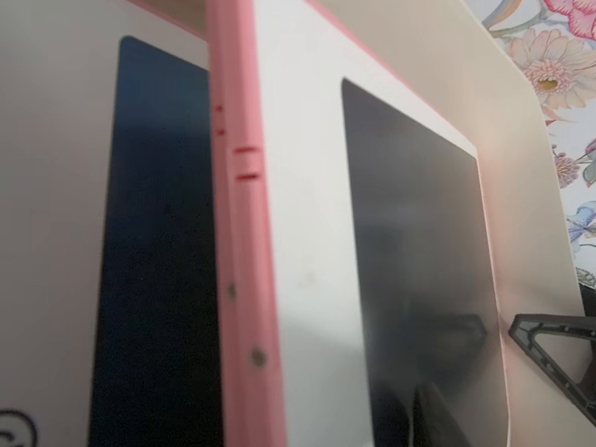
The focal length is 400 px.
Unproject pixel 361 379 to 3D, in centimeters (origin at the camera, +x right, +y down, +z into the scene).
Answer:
(1.3, 2.9, 8.3)

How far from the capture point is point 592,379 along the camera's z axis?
0.789ft

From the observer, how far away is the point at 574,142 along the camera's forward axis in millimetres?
522

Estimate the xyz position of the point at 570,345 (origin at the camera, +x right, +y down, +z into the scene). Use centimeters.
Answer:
(17.7, 7.4, 24.8)

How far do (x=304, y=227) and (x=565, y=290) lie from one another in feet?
0.86

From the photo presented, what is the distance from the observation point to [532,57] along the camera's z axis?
1.420ft

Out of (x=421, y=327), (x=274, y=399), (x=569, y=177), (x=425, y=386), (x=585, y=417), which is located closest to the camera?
(x=274, y=399)

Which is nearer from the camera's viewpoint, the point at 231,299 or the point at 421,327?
the point at 231,299

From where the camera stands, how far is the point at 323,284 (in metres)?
0.08

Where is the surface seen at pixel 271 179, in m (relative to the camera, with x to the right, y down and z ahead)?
(-0.004, -0.007, 0.065)

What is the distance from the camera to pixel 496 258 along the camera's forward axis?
0.28 meters

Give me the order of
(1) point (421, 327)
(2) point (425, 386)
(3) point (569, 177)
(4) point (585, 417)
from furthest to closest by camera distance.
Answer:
(3) point (569, 177) > (4) point (585, 417) > (1) point (421, 327) > (2) point (425, 386)

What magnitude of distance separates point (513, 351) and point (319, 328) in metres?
0.25

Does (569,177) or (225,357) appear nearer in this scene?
(225,357)

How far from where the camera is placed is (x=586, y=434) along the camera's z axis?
0.24 metres

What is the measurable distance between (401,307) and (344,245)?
0.04 m

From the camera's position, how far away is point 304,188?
2.92 inches

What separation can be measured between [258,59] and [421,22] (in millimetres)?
114

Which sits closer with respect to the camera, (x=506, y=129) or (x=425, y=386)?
(x=425, y=386)

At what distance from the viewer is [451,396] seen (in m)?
0.14

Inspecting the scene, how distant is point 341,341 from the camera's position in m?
0.08

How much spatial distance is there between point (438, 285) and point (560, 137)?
50.8 centimetres

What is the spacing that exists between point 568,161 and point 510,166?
1.263 feet
